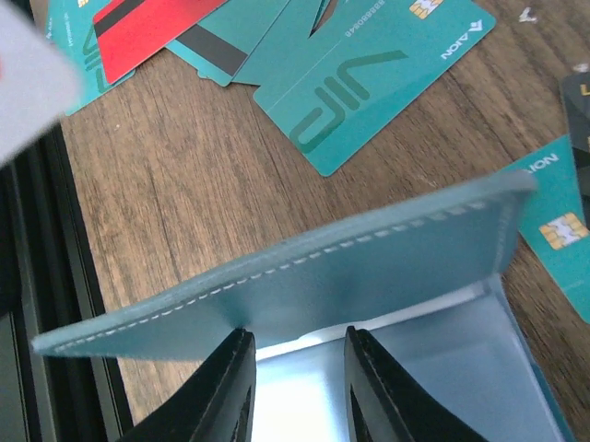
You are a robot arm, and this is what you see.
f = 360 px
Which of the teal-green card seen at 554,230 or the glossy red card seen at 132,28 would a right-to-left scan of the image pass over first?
the teal-green card

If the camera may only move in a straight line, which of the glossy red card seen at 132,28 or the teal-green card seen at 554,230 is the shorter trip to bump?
the teal-green card

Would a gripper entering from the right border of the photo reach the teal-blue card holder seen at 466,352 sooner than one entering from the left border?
yes

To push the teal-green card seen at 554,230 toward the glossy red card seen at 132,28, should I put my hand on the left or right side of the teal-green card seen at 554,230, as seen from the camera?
right

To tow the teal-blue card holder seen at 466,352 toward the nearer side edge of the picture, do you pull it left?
no

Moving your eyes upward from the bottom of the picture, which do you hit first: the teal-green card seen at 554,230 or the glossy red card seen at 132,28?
the teal-green card

